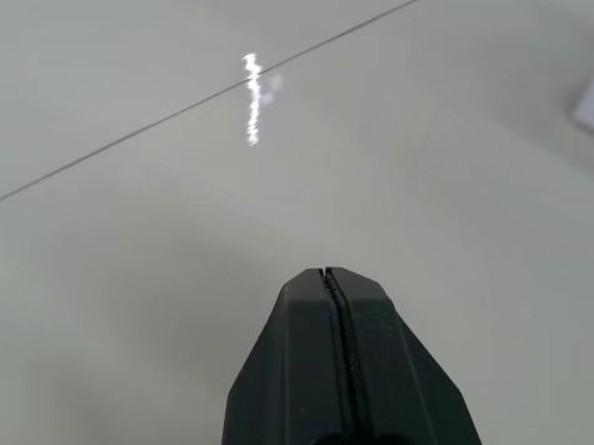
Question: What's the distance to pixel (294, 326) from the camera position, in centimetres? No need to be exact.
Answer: 7 centimetres.

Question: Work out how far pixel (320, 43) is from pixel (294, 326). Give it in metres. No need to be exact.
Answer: 0.23 metres.

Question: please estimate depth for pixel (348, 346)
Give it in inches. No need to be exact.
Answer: 3 inches.

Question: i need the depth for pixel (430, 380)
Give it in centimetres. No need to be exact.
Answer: 7 centimetres.

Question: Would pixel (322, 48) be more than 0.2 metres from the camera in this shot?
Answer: Yes.

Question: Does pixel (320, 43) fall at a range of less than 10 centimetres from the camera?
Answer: No.

